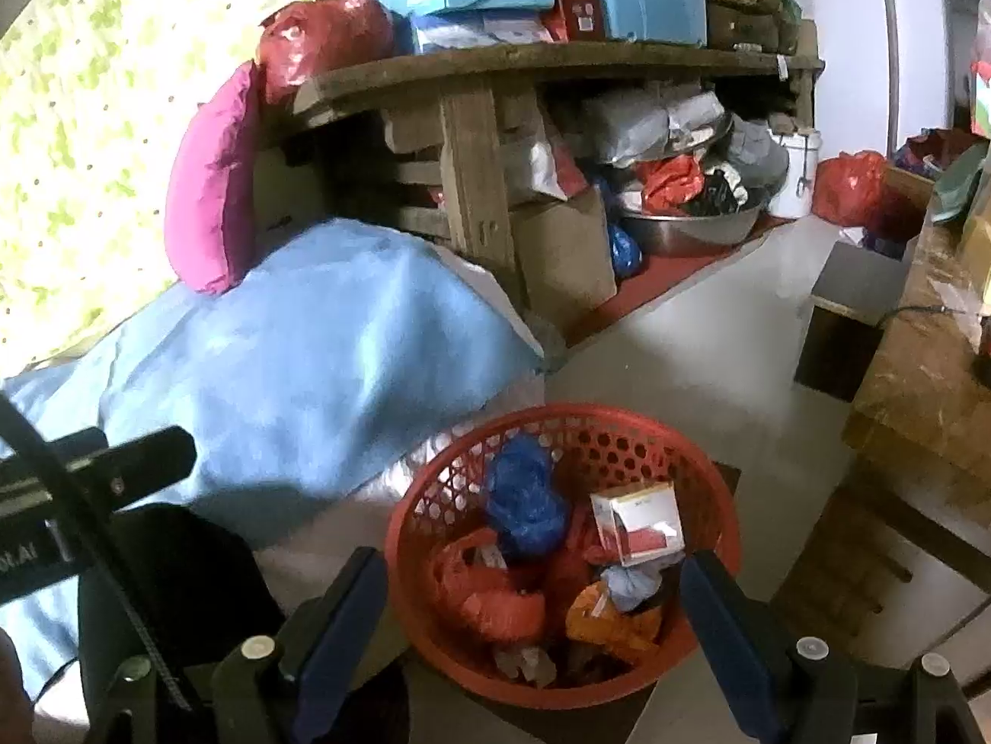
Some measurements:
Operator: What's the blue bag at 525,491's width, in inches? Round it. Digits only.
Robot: 2
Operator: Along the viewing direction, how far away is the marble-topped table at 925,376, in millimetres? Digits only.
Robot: 204
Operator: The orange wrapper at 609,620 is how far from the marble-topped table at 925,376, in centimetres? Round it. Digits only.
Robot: 27
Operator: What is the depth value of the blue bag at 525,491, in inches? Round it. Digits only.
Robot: 14
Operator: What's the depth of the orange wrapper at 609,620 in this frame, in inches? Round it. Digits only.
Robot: 12
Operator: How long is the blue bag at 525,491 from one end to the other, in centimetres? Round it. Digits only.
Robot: 10
